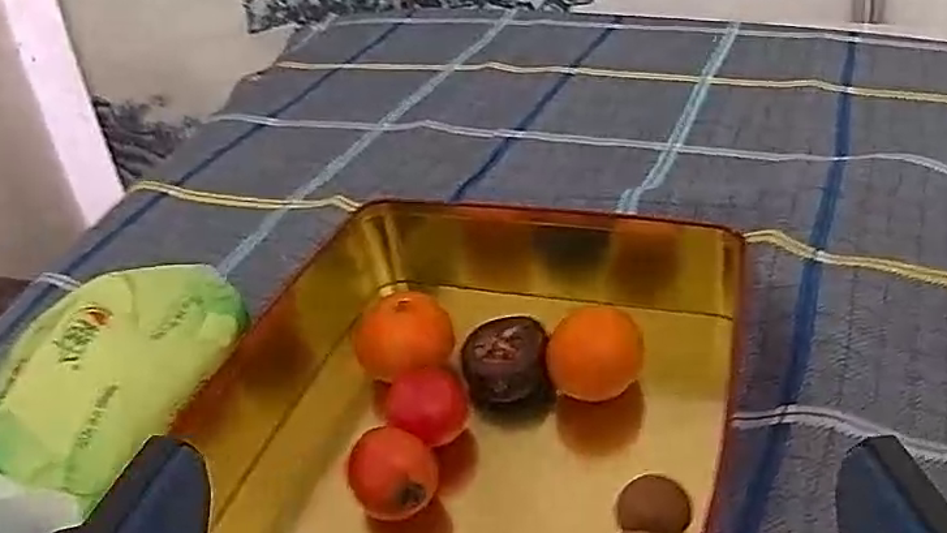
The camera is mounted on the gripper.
How much distance separates the camera from the orange @ [597, 347] in centimetres? Round it. Don't use digits.
Answer:
Thirty centimetres.
Jaw opening for the orange @ [597, 347] in centimetres? Round it. Don't use digits.
Answer:
Four centimetres.
What's the distance from my viewpoint to the green tissue pack @ [98, 377] in centimetres? Round it. Don't use digits.
Answer:
Twenty-six centimetres.
